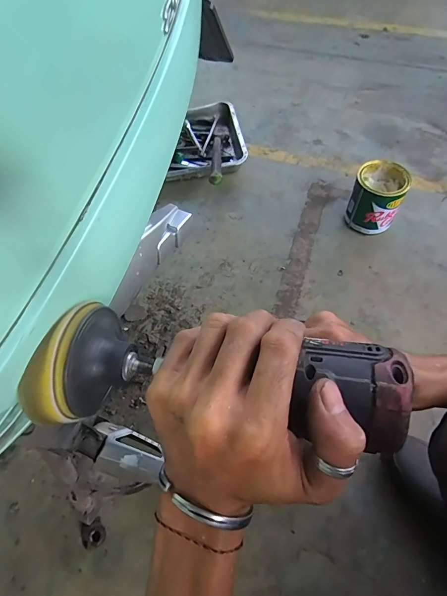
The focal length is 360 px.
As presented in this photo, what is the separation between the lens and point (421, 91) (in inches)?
45.05

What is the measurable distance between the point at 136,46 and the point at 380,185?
591mm

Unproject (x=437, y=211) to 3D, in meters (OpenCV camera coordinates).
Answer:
(0.508, -0.204, 0.861)

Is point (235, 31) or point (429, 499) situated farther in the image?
point (235, 31)

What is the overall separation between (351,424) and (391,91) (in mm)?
1310

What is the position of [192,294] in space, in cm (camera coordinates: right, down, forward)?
(-6.8, -0.8, 78.4)

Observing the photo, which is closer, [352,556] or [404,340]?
[352,556]

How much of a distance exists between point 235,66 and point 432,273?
3.263 feet

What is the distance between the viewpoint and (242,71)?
1275 mm

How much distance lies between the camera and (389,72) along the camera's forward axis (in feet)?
3.97

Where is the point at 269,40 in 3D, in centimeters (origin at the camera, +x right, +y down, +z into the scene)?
(17.0, -94.5, 133.5)

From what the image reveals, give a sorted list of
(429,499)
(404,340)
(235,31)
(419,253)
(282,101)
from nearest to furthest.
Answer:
(429,499), (404,340), (419,253), (282,101), (235,31)

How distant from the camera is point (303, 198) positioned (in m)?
0.91

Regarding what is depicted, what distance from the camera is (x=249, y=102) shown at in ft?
3.77

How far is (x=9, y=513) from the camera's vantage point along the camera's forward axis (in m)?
0.58

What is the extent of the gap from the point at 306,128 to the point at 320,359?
1.02 meters

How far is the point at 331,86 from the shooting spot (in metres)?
1.19

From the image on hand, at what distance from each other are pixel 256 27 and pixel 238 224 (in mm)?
990

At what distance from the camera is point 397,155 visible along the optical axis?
996 millimetres

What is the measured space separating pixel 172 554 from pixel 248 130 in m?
1.11

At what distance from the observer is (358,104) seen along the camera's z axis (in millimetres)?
1127

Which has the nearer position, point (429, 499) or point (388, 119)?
point (429, 499)

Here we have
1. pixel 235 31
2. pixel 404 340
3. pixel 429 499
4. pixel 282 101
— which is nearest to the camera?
pixel 429 499
